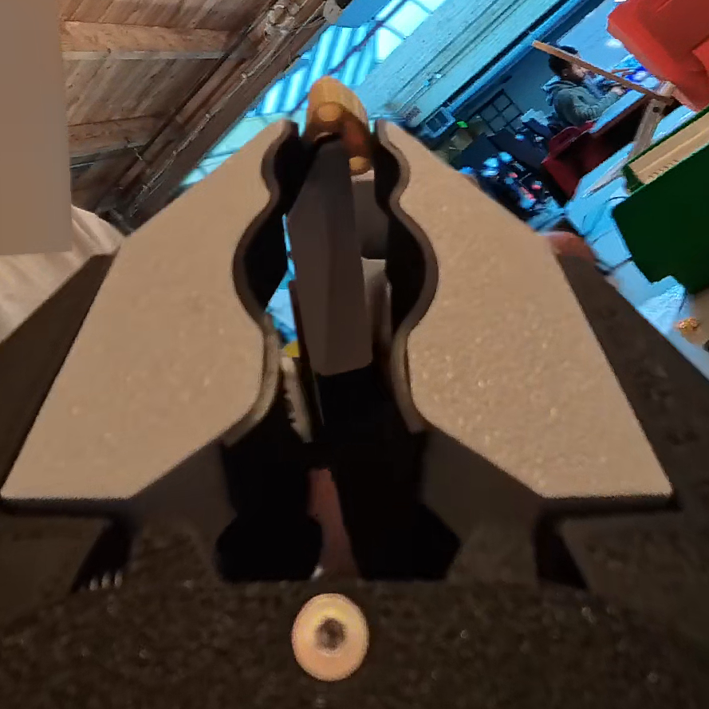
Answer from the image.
The photo places the spot at (66, 482) at a depth of 6.9 cm.
In camera coordinates, the spot at (572, 455) has a depth of 7.2 cm.
The spot at (649, 390) lies at roughly 7.8 cm from the camera.
Between the spot at (383, 385) and the spot at (584, 399), the object deeper in the scene is the spot at (383, 385).
Seen from the camera, the spot at (396, 458) lies at a depth of 20.0 cm.
The photo places the spot at (245, 299) at a depth of 8.8 cm.
